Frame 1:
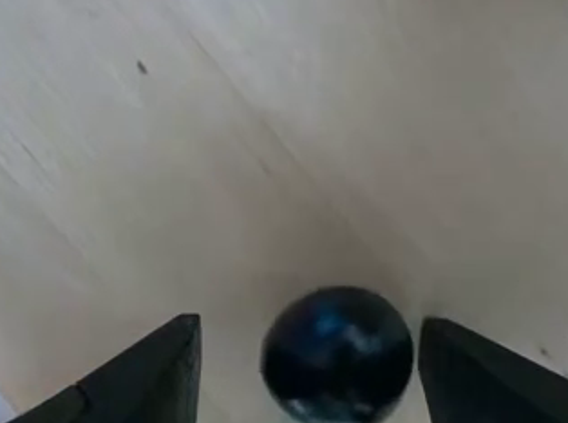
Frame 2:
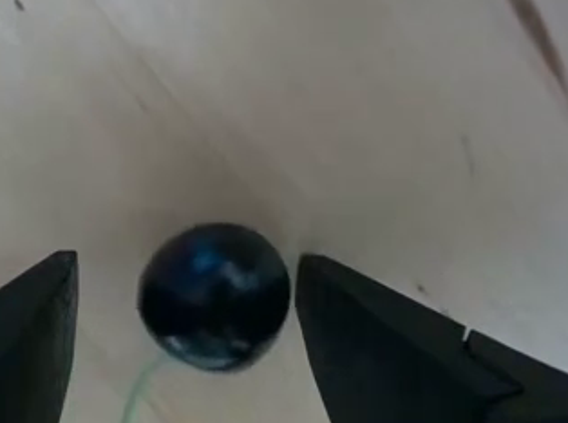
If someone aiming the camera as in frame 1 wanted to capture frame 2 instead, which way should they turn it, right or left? right
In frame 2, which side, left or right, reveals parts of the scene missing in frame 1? right
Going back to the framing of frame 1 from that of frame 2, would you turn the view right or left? left
